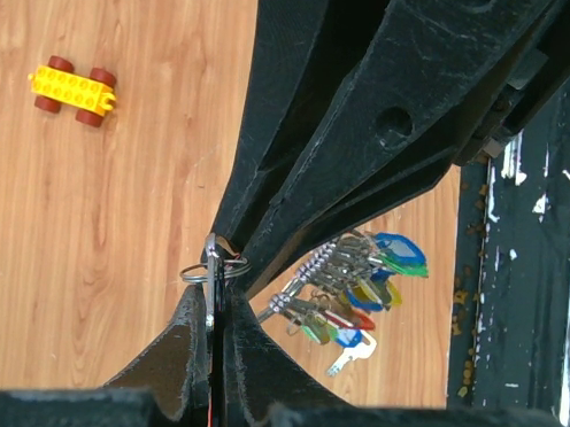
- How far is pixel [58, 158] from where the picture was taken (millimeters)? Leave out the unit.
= 557
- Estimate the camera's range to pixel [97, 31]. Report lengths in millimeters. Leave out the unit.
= 561
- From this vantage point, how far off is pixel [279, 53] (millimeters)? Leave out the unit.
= 115
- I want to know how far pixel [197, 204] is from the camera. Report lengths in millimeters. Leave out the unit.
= 504
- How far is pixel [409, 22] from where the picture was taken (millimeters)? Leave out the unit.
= 92
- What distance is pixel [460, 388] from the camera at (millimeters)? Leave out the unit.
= 433
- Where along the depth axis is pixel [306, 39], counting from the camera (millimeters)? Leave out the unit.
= 108
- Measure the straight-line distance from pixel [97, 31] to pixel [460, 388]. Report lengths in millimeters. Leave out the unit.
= 528
